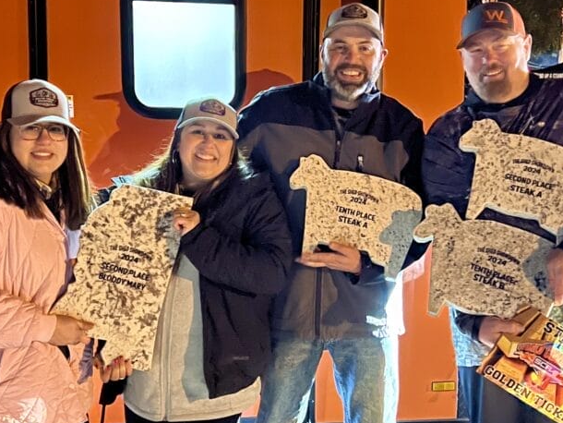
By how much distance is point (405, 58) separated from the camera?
3.56 meters

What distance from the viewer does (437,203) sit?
257 cm

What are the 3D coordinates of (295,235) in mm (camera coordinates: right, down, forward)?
(53, 91, 2671)

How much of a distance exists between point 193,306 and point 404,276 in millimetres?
1087

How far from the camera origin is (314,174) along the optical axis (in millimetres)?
2633

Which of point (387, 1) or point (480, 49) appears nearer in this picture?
point (480, 49)

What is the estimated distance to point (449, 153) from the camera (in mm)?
2508

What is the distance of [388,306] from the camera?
2751 mm

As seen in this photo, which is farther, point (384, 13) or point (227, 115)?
point (384, 13)

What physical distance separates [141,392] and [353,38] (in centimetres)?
145

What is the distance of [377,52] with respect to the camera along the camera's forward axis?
2688 mm

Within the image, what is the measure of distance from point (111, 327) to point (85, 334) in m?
0.08

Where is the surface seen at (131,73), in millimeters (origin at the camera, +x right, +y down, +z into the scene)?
(-696, -640, 3360)

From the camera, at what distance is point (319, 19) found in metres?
3.47

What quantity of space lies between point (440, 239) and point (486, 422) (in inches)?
25.8

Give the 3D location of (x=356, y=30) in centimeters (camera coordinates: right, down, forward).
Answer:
(28, -66, 266)

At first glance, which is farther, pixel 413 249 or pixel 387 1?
pixel 387 1

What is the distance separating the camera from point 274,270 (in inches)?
92.1

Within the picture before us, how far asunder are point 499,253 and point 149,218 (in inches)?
45.1

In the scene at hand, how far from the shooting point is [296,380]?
108 inches

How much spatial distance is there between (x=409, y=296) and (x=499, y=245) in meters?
1.33
